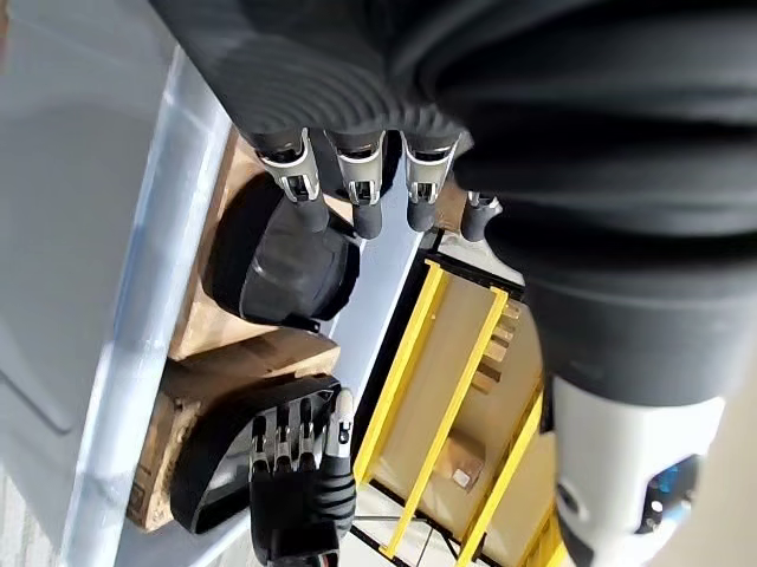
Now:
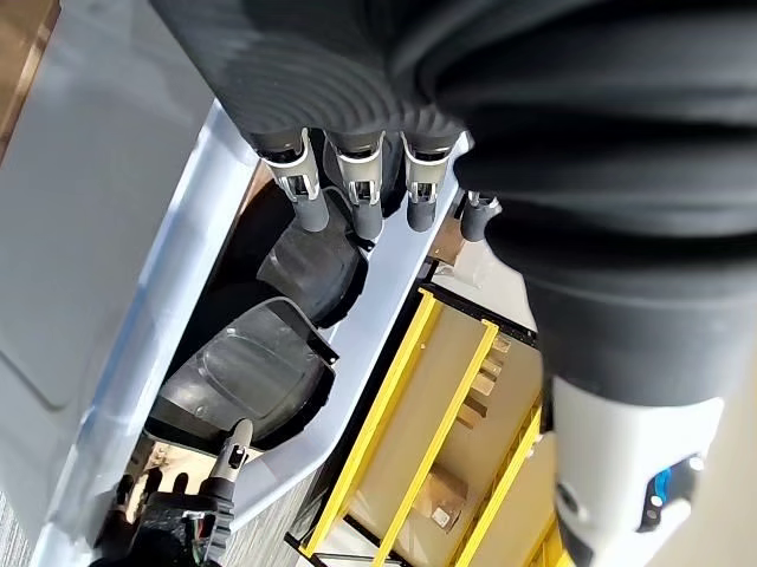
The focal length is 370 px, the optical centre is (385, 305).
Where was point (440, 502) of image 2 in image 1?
[460, 464]
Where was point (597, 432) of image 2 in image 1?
on the gripper
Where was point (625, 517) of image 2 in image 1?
on the gripper
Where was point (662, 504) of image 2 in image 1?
on the gripper
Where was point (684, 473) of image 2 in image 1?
on the gripper
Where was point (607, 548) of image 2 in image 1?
on the gripper
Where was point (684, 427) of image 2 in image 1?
on the gripper
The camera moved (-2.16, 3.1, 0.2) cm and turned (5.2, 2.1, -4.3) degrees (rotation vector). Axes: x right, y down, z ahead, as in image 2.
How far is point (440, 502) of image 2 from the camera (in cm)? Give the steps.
Same point in image 1: (460, 464)
Lens distortion: small
With the camera's turn undone = (460, 464) rotated by (-5.2, -2.1, 4.3) degrees = (435, 509)
Shift in y = 509 − 502 = 7 px, too small to triangulate
Depth ≈ 143.9 cm
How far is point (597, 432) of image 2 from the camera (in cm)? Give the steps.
Same point in image 1: it moves with the camera, so can't triangulate
Depth ≈ 7.0 cm
